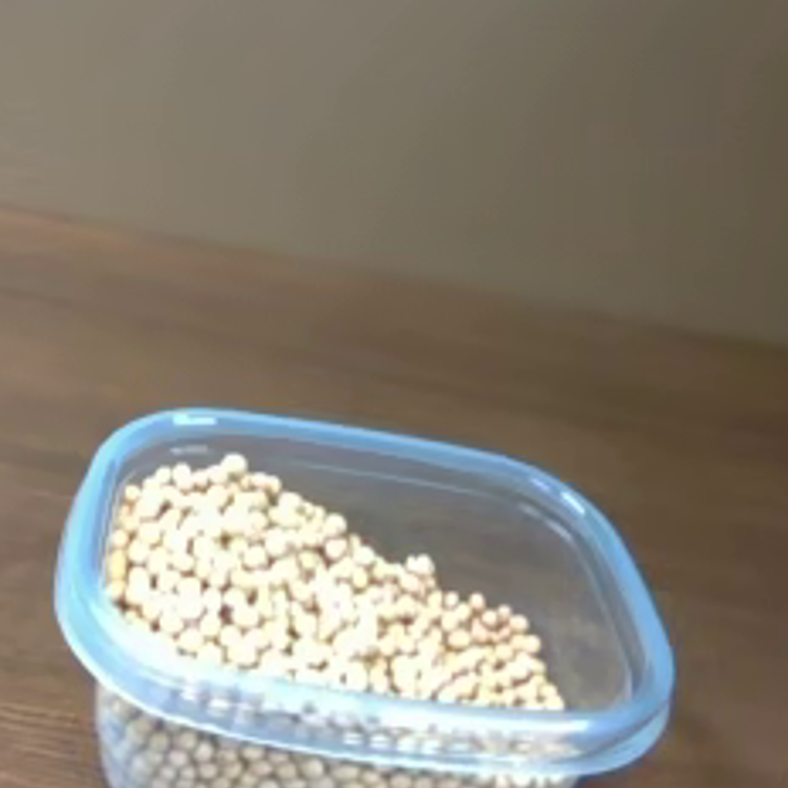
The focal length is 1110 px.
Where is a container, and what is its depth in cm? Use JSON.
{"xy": [375, 776], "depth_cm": 26.3}
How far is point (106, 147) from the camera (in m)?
0.613
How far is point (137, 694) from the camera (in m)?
0.249
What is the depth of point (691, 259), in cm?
65.0
